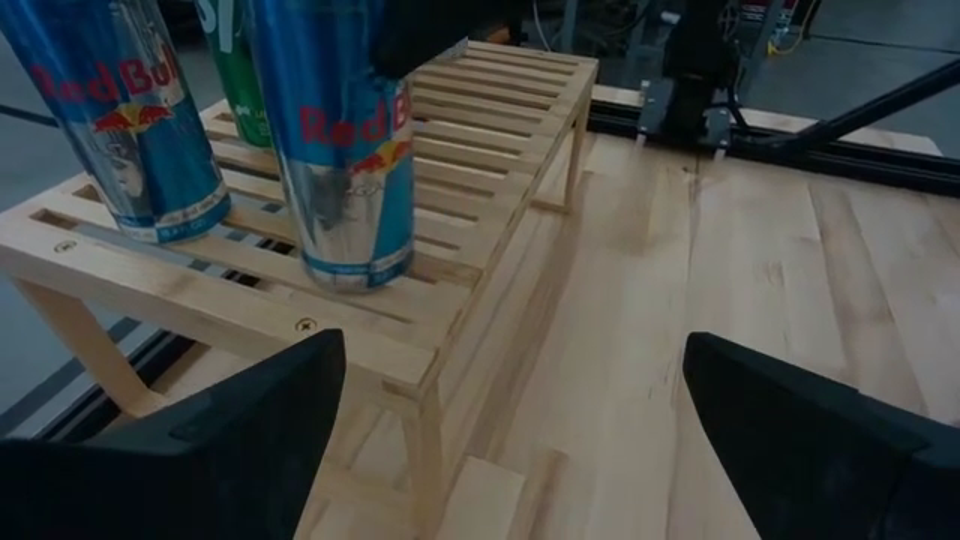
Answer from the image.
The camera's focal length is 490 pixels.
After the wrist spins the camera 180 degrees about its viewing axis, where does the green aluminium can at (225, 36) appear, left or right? Right
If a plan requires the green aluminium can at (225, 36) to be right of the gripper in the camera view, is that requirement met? No
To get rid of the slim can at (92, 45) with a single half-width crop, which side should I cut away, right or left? Left
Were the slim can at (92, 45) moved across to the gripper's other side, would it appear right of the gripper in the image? Yes
